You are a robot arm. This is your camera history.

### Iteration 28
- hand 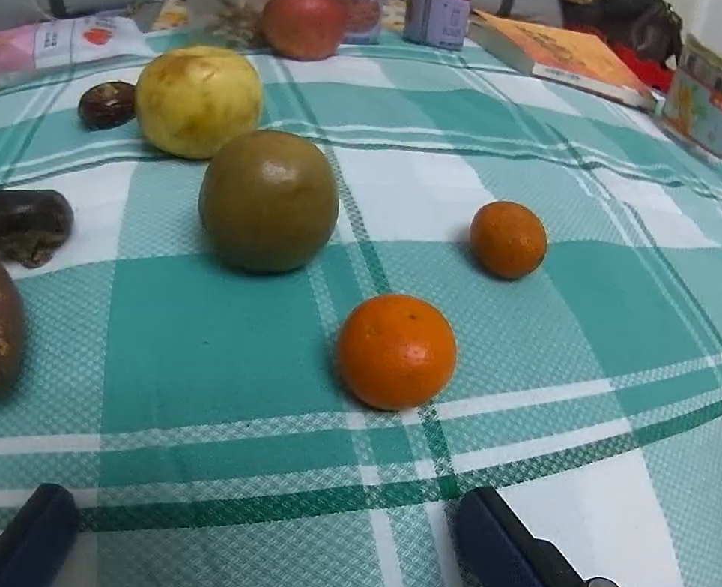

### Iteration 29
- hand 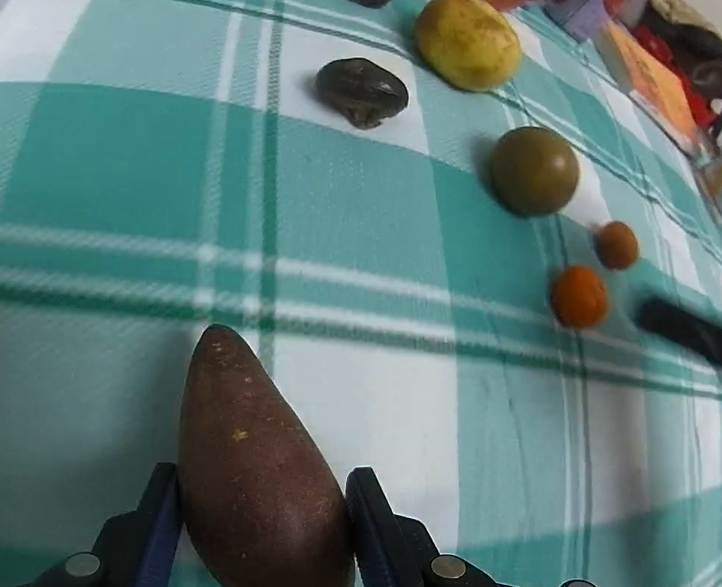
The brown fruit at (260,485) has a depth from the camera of 88 mm.
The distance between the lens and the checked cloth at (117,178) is 146 mm.
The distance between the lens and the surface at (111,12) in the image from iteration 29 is 175 mm.
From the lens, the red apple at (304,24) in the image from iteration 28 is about 312 mm away.
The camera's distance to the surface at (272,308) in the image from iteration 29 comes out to 156 mm.
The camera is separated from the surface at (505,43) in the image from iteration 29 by 247 mm.
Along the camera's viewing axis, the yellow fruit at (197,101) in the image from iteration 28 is 181 mm out.
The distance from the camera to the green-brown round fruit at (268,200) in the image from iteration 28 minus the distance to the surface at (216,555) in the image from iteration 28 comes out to 44 mm.
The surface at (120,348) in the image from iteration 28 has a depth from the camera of 128 mm.
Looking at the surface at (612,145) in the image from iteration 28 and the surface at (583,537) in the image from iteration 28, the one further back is the surface at (612,145) in the image from iteration 28.
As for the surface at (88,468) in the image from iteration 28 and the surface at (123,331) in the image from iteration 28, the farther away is the surface at (123,331) in the image from iteration 28.
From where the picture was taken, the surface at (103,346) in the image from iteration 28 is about 127 mm away.
